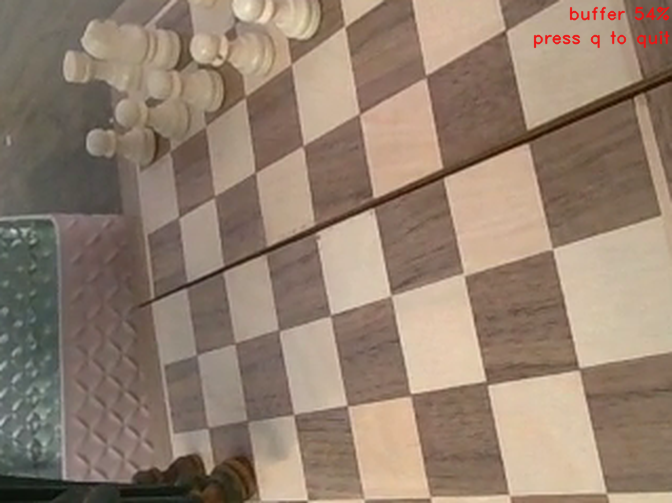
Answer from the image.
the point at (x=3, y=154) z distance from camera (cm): 61.8
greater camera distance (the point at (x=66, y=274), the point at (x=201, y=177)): point at (x=66, y=274)
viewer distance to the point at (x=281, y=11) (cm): 26.8
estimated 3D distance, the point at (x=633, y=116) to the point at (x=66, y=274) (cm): 29.1
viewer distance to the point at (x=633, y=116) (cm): 18.2
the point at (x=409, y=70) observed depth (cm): 24.0
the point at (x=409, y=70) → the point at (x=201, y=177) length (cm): 12.6
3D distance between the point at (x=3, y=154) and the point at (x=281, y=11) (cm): 41.7
